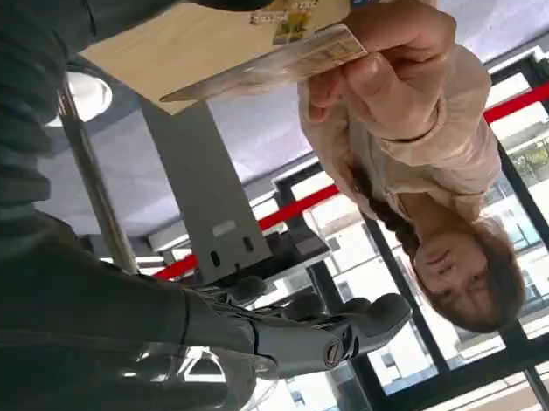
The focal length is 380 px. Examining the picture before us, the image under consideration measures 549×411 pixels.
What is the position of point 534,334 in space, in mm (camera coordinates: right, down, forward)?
(2084, 1040, 2841)

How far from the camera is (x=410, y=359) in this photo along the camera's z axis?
321.1cm

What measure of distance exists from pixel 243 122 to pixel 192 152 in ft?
4.20

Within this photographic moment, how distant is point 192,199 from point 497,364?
2979mm

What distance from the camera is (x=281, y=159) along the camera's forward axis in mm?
3232

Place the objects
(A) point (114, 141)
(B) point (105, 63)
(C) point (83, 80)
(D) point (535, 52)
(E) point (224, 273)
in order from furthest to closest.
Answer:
(D) point (535, 52), (A) point (114, 141), (C) point (83, 80), (E) point (224, 273), (B) point (105, 63)

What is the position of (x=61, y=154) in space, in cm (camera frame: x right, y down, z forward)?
(-102.2, -24.4, 190.2)

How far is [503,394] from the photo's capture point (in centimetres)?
296.6

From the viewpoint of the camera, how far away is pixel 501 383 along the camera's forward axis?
298.7 centimetres

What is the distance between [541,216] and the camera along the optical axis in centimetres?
298.5

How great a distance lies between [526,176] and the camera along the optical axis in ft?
10.12

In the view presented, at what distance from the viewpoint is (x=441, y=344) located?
122.56 inches

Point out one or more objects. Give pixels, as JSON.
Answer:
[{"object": "card", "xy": [270, 70]}]

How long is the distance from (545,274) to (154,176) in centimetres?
311.9

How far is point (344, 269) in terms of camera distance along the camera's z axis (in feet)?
11.68

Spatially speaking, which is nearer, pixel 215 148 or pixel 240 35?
pixel 240 35

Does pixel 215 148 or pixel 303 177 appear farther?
pixel 303 177

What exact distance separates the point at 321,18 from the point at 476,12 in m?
2.21
